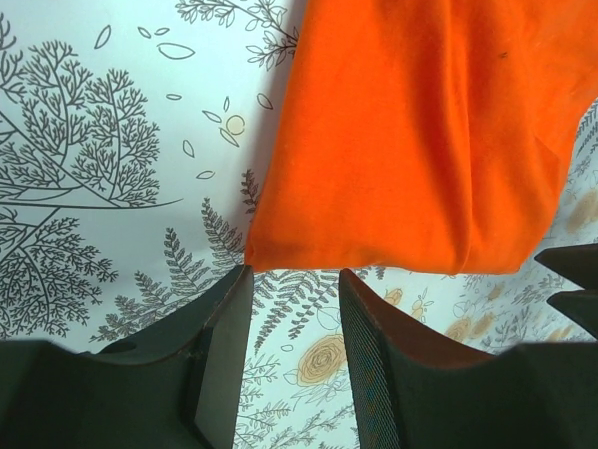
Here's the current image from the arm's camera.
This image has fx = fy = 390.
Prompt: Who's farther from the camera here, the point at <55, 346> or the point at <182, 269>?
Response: The point at <182, 269> is more distant.

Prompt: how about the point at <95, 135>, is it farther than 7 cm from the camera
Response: Yes

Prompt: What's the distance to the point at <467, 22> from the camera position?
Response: It's about 14.9 cm away.

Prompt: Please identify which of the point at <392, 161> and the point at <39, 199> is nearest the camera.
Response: The point at <39, 199> sits closer.

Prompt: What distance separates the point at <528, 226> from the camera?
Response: 21.2 cm, roughly.

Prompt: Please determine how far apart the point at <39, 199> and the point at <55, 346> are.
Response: Estimated: 10.5 cm.

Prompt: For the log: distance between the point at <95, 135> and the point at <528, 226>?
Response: 21.0 cm

